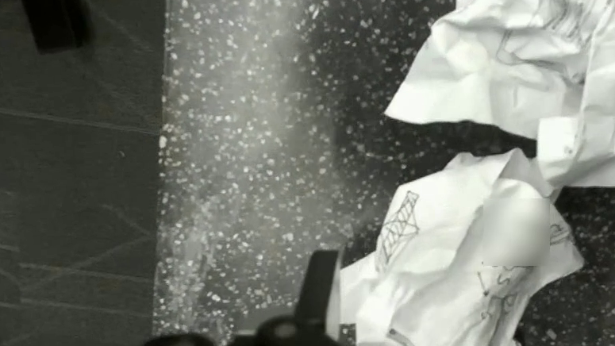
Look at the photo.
Is the distance from the camera to the dark speckled countertop at pixel <241, 101> greater than the distance to the smaller crumpled white paper at pixel <463, 259>? Yes.
The surface at <82, 162> is it farther from camera than the surface at <257, 54>? Yes.
Identify whichever of the surface at <612, 326> and the surface at <88, 121> lies farther from the camera. The surface at <88, 121>.
closest to cam between the surface at <141, 25> and the surface at <552, 215>? The surface at <552, 215>.
Tell me the distance from the viewpoint to the surface at <449, 1>. In millimetres, please. Roughly is fine. Spell it out. Two hundred ten millimetres.
The surface at <612, 326> and the dark speckled countertop at pixel <241, 101>: distance (millimetres)? Roughly is fine. Spell it out. One hundred eighty-one millimetres.
I'm wondering how far the smaller crumpled white paper at pixel <463, 259> is from the surface at <257, 54>. In millimetres, please. Roughly is fine. Spell it out. One hundred eight millimetres.
